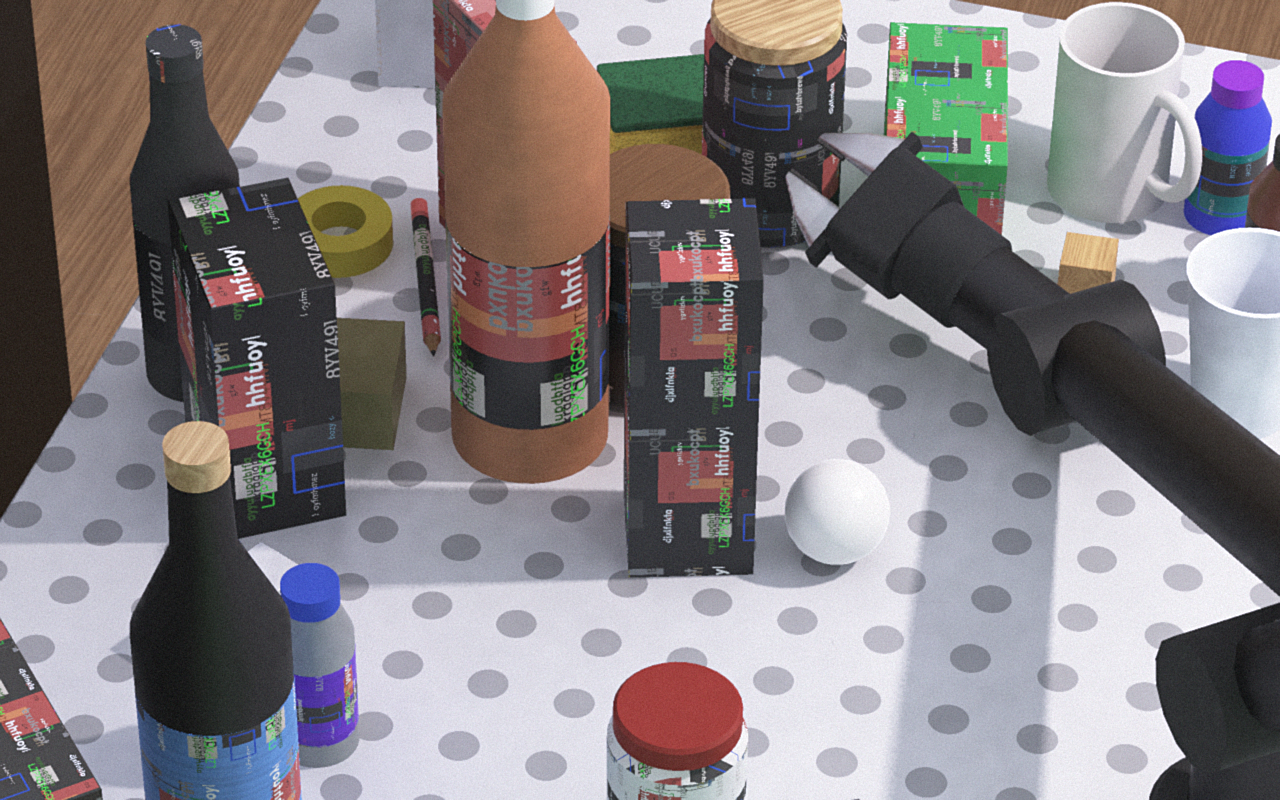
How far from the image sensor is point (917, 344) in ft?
8.208

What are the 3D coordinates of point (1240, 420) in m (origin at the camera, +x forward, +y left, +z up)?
(2.430, -0.334, -0.011)

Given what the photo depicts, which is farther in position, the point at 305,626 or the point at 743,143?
the point at 743,143

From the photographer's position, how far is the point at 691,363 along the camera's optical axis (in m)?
2.254

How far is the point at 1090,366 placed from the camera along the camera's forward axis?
233.0cm

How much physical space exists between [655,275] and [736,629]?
8.56 inches

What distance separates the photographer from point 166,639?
202.8 cm

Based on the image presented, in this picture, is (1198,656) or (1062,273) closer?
(1198,656)

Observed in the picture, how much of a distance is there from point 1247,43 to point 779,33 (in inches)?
68.23

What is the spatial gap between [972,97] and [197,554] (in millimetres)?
718

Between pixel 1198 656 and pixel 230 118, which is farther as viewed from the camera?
pixel 230 118

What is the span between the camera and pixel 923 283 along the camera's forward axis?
2431mm

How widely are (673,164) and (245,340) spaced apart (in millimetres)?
278

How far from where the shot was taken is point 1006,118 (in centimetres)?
253.5

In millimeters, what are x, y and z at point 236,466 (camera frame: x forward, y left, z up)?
(2339, 216, -36)

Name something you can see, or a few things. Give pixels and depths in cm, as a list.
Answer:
- bottle (322, 665): 219.8 cm
- jar (774, 102): 248.8 cm

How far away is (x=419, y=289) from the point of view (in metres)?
2.524

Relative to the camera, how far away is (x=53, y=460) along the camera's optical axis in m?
2.421
